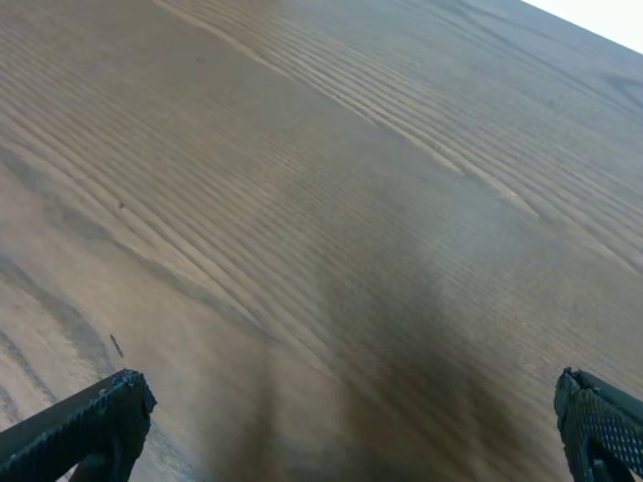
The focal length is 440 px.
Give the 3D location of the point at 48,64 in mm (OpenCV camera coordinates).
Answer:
(-196, -127, 324)

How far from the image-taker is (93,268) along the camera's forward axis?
23.0cm

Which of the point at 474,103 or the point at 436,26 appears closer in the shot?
the point at 474,103

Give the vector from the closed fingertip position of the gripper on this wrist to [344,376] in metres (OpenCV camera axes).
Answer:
(0.006, 0.032, 0.117)

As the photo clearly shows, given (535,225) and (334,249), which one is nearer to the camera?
(334,249)

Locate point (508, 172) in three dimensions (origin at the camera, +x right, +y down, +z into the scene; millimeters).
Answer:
(141, -52, 319)

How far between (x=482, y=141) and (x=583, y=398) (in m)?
0.289

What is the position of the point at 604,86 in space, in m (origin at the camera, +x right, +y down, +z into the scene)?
(0.286, -0.156, 0.418)

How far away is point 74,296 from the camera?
0.722ft

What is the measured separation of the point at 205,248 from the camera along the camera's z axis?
0.806 ft

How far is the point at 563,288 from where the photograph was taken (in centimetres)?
25.9

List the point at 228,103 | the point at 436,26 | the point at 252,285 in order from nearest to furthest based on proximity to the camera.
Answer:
the point at 252,285 → the point at 228,103 → the point at 436,26

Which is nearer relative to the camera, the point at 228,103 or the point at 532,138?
the point at 228,103

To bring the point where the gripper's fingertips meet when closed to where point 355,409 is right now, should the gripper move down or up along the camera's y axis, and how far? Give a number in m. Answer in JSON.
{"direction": "down", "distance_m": 0.045}

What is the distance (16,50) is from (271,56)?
18.5 cm

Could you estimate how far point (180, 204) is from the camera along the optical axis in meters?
0.262

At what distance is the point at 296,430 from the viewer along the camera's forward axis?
194 mm

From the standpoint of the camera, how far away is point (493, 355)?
227mm

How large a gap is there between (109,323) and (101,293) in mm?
18

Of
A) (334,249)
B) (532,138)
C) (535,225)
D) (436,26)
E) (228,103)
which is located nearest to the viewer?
(334,249)

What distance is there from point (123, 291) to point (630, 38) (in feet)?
1.915

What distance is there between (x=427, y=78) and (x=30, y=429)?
1.256 feet

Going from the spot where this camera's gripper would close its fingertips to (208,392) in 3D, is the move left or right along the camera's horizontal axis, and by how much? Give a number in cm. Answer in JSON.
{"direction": "left", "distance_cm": 5.6}

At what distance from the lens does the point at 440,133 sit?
33.6cm

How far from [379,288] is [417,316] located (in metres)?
0.026

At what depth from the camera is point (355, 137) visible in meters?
0.320

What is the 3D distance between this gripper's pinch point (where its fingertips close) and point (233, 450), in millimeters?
115
